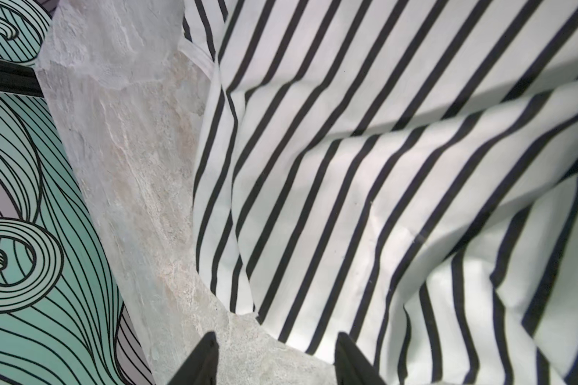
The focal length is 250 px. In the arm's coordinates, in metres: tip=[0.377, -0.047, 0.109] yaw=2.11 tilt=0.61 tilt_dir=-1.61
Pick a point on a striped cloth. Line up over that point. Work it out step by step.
Striped cloth: at (414, 189)
Where the gripper would land: (344, 255)
Error right in the image ≈ 0.040 m
Error up in the image ≈ 0.046 m
Image right, in the arm's axes = (cos(yaw), sin(yaw)) = (cos(2.11), sin(2.11)) = (-0.513, 0.858)
Image up, in the arm's axes = (-sin(yaw), cos(yaw)) = (-0.858, -0.513)
Move = error right × image right + error up × image up = 0.040 × (-0.513, 0.858) + 0.046 × (-0.858, -0.513) = (-0.060, 0.011) m
New position = tip + move = (0.377, -0.047) + (-0.060, 0.011) = (0.317, -0.036) m
Distance to move = √((-0.060)² + 0.011²) = 0.061 m
Lined up before moving (within 0.02 m)? 0.061 ≥ 0.02, so no
